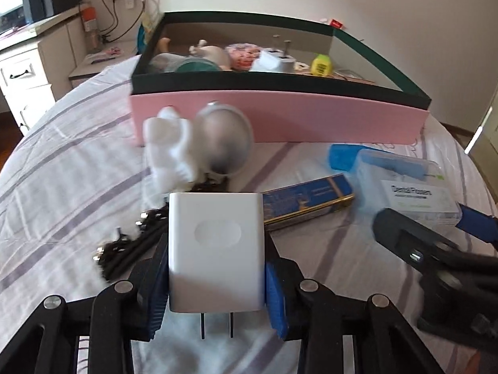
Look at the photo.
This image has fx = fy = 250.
Any idea how wide the white plug-in charger is?
[1] 38.5 centimeters
[2] 8.0 centimeters
[3] 17.5 centimeters
[4] 3.6 centimeters
4
Tell me the distance between the camera and the white plug-in charger.
[1] 9.2 centimeters
[2] 16.7 centimeters
1
